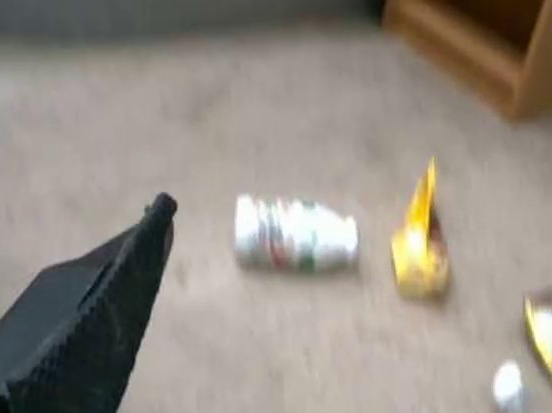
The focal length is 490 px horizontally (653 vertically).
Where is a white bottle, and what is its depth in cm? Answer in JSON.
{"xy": [281, 233], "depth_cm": 50.7}
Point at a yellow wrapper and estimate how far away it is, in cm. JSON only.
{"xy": [420, 253], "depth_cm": 56.8}
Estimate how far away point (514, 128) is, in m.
0.966
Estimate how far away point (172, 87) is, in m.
0.736
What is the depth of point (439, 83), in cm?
103.2
